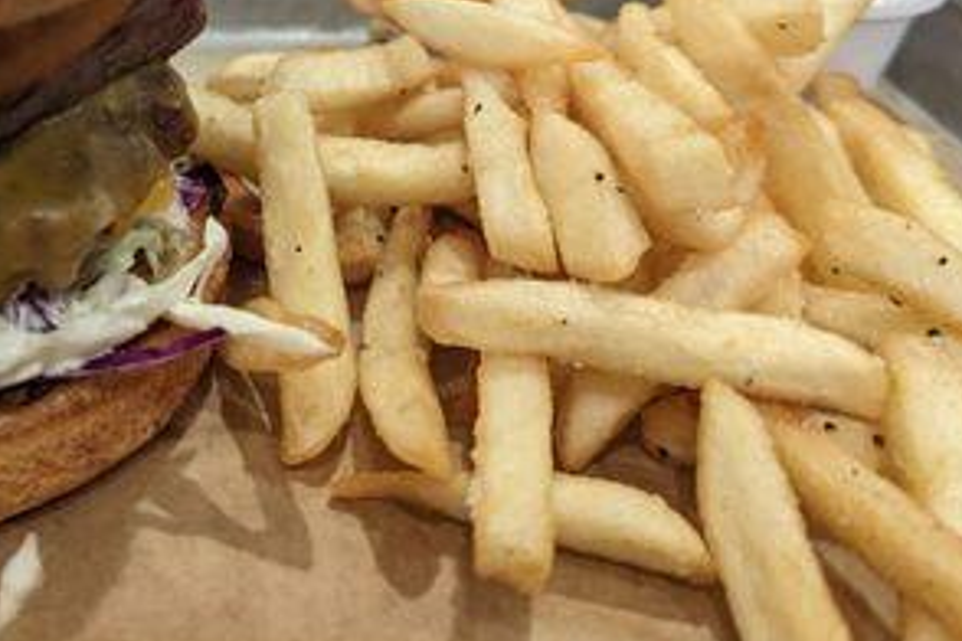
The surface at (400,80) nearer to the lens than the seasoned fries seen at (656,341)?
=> No
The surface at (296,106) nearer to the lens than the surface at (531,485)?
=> No
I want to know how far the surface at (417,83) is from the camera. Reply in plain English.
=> That's 38.1 cm.
